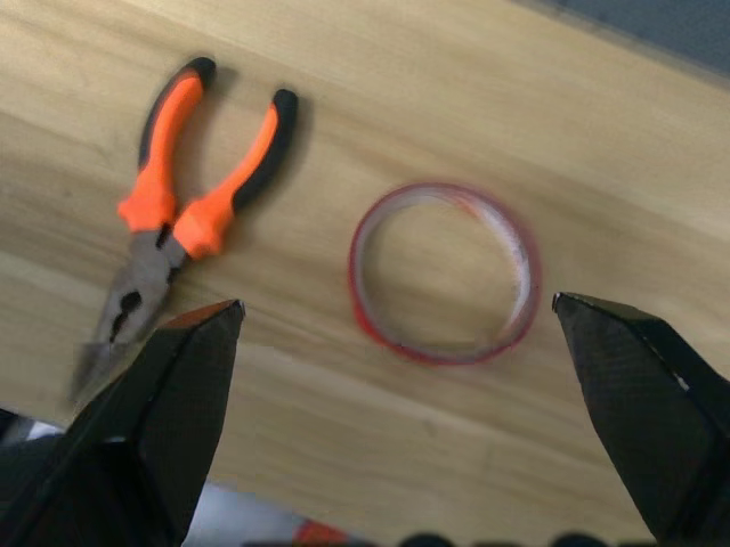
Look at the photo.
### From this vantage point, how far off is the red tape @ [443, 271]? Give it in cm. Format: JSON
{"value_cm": 21.1}

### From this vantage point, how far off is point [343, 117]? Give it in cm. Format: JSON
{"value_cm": 21.9}

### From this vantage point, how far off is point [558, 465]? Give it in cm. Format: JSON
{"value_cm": 20.1}

